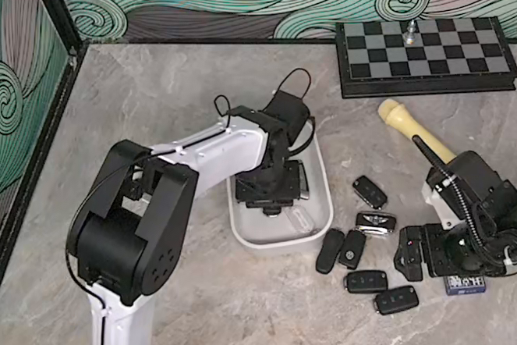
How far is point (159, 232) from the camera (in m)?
0.523
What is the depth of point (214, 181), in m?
0.632
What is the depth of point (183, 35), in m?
1.275
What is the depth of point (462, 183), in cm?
62.4
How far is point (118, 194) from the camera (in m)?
0.542
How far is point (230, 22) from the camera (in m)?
1.233
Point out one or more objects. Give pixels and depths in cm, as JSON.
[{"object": "black silver chessboard", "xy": [411, 57], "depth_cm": 115.7}, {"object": "black flip key with ring", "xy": [362, 184], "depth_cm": 99.9}]
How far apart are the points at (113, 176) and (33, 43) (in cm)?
69.8
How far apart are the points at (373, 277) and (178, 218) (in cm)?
44.5
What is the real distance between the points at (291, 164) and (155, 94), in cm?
38.4
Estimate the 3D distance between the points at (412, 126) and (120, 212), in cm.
62.6
